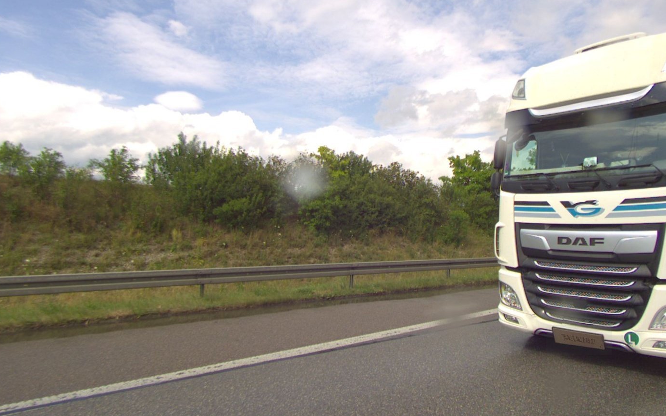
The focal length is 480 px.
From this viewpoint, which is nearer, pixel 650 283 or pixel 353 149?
pixel 650 283

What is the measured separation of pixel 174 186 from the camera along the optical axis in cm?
1882

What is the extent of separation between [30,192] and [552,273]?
15.6m

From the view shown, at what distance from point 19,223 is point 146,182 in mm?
3801

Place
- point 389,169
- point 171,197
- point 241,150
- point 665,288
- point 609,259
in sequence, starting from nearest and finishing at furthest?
point 665,288 → point 609,259 → point 171,197 → point 241,150 → point 389,169

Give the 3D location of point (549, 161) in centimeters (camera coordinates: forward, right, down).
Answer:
(713, 329, -69)

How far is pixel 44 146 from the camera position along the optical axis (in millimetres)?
17034

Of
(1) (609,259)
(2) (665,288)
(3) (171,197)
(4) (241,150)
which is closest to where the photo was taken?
(2) (665,288)

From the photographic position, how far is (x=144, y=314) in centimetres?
845

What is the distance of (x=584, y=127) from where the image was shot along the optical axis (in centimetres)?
575

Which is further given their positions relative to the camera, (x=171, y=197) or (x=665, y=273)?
(x=171, y=197)

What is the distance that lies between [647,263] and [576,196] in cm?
106

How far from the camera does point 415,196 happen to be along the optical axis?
25589 mm

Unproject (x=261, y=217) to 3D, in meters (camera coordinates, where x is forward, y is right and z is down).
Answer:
(19.75, -2.93, 0.40)

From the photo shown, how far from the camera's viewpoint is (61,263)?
13575 millimetres

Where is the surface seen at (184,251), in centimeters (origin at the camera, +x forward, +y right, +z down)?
(1621, -497, 141)

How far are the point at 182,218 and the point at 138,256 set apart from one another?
2.66m

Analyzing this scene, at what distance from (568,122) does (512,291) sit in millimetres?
2223

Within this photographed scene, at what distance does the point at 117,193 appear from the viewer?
16839mm

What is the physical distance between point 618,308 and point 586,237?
832 millimetres

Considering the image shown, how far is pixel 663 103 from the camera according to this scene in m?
5.08

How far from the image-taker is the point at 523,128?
610 cm

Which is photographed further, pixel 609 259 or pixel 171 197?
pixel 171 197
